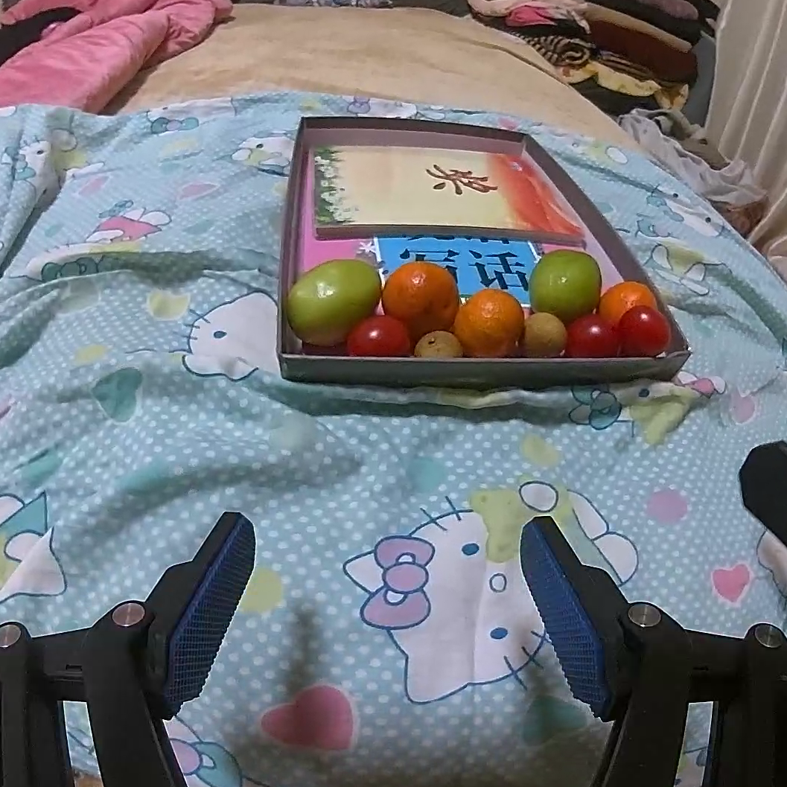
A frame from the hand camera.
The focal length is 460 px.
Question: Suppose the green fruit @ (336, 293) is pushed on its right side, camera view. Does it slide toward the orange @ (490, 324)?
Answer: No.

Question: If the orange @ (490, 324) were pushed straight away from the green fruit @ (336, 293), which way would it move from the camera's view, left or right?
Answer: Right.

